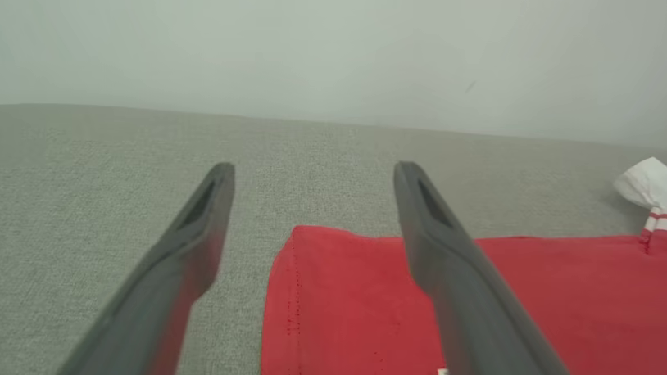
Query: What's the z-distance of the spot at (366, 224) from the camera? (in cm) Leave out the unit.
Result: 27.1
Query: Which is closer: the spot at (610, 182), the spot at (190, 68)?
Result: spot at (610, 182)
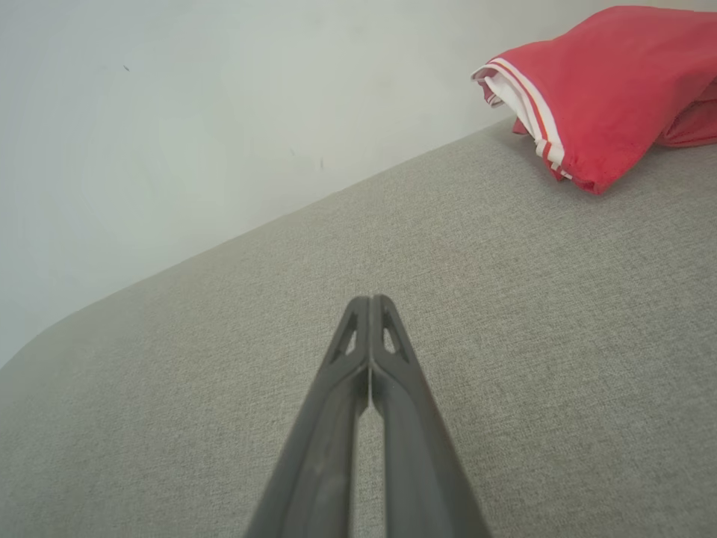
Query: What's the z-distance of the spot at (302, 237) from the camera? (in cm) Leave out the unit.
Result: 38.5
Query: Which is closer: the spot at (6, 180), the spot at (432, 51)?
Result: spot at (432, 51)
